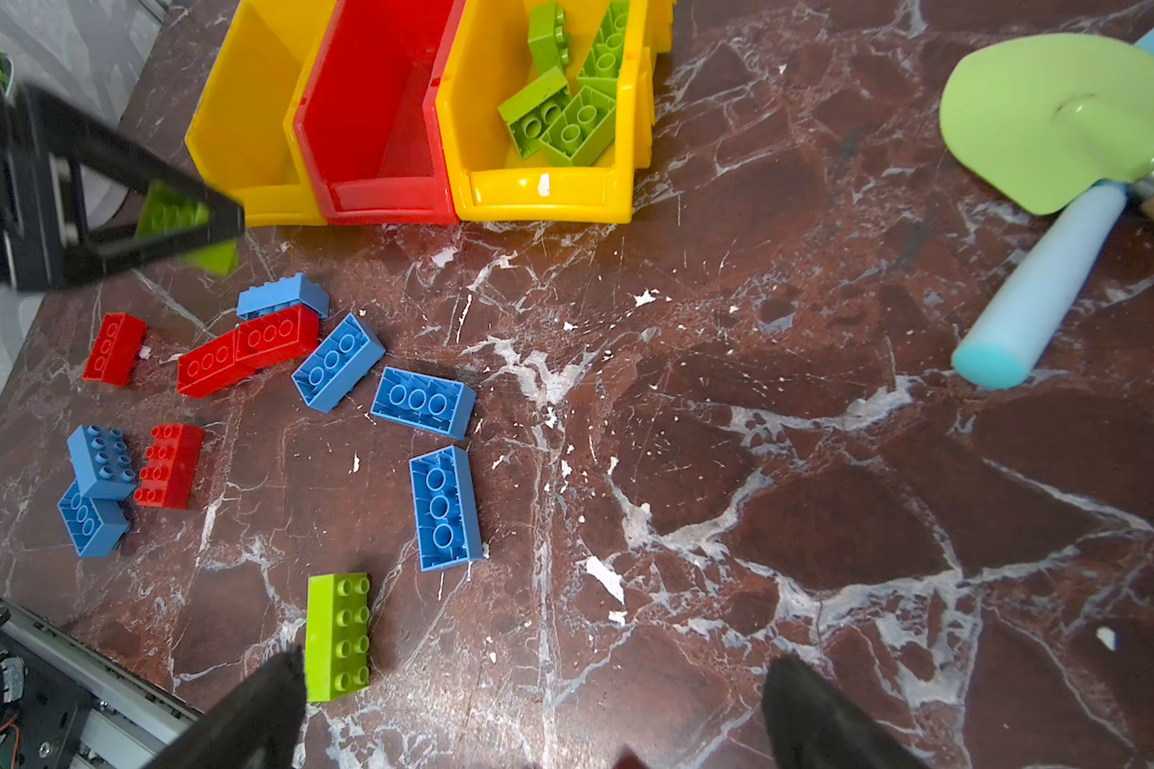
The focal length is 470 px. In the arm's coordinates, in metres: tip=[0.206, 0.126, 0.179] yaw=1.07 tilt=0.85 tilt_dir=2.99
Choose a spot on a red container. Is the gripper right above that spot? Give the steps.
Red container: pixel (367, 121)
Spot straight below the gripper: (639, 610)
Offset right in the picture ~ -0.187 m
Offset up in the picture ~ 0.348 m
Picture right, in the arm's axes = (cos(yaw), sin(yaw)) = (cos(1.07), sin(1.07)) = (0.480, 0.877)
Picture up, in the arm's axes = (-sin(yaw), cos(yaw)) = (-0.877, 0.480)
Move = offset right * picture right + offset up * picture up = -0.187 * (0.480, 0.877) + 0.348 * (-0.877, 0.480) = (-0.395, 0.003) m
Target = tip + move = (0.206, 0.126) + (-0.395, 0.003) = (-0.189, 0.129) m
Length of the move = sqrt((-0.395)**2 + 0.003**2) = 0.395 m
Lined up (within 0.02 m)? 0.395 >= 0.02, so no
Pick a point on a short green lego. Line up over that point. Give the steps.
Short green lego: pixel (602, 67)
Spot straight below the gripper: (639, 610)
Offset right in the picture ~ 0.004 m
Offset up in the picture ~ 0.330 m
Picture right, in the arm's axes = (cos(yaw), sin(yaw)) = (cos(1.07), sin(1.07)) = (0.480, 0.877)
Picture up, in the arm's axes = (-sin(yaw), cos(yaw)) = (-0.877, 0.480)
Move = offset right * picture right + offset up * picture up = 0.004 * (0.480, 0.877) + 0.330 * (-0.877, 0.480) = (-0.287, 0.162) m
Target = tip + move = (0.206, 0.126) + (-0.287, 0.162) = (-0.081, 0.288) m
Length of the move = sqrt((-0.287)**2 + 0.162**2) = 0.330 m
Lined up before the move (within 0.02 m)? 0.330 >= 0.02, so no
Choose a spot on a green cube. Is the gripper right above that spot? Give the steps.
Green cube: pixel (578, 136)
Spot straight below the gripper: (639, 610)
Offset right in the picture ~ -0.013 m
Offset up in the picture ~ 0.274 m
Picture right, in the arm's axes = (cos(yaw), sin(yaw)) = (cos(1.07), sin(1.07)) = (0.480, 0.877)
Picture up, in the arm's axes = (-sin(yaw), cos(yaw)) = (-0.877, 0.480)
Move = offset right * picture right + offset up * picture up = -0.013 * (0.480, 0.877) + 0.274 * (-0.877, 0.480) = (-0.247, 0.120) m
Target = tip + move = (0.206, 0.126) + (-0.247, 0.120) = (-0.041, 0.246) m
Length of the move = sqrt((-0.247)**2 + 0.120**2) = 0.275 m
Lined up (within 0.02 m)? 0.275 >= 0.02, so no
